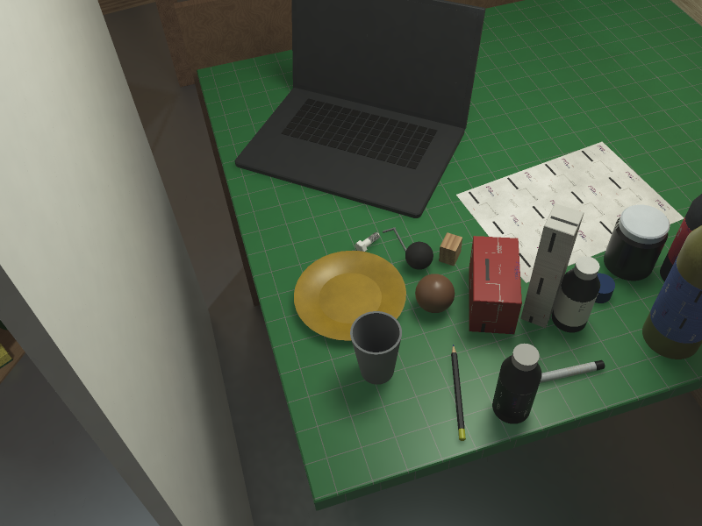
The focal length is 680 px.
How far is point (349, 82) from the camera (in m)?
1.28
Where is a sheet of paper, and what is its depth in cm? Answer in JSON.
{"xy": [568, 185], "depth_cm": 115.1}
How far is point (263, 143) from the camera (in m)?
1.24
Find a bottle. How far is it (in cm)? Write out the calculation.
Pixel: (576, 295)
Endpoints: (559, 288), (595, 300)
Size in pixels = sqrt((595 - 559)^2 + (300 - 288)^2) = 38 px
True size: about 4.8 cm
Distance from the camera = focal length * true size / size in pixels = 680 * 4.8 / 38 = 85.9 cm
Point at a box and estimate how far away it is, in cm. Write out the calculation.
Pixel: (494, 285)
Endpoints: (495, 237), (495, 332)
Size in pixels = 332 - 237 = 95 px
True size: about 13.7 cm
Distance from the camera = focal length * true size / size in pixels = 680 * 13.7 / 95 = 98.1 cm
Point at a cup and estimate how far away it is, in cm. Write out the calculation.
Pixel: (376, 339)
Endpoints: (376, 311), (376, 384)
Size in pixels = 384 - 311 = 73 px
True size: about 10.1 cm
Distance from the camera = focal length * true size / size in pixels = 680 * 10.1 / 73 = 94.1 cm
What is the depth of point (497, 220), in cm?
110.7
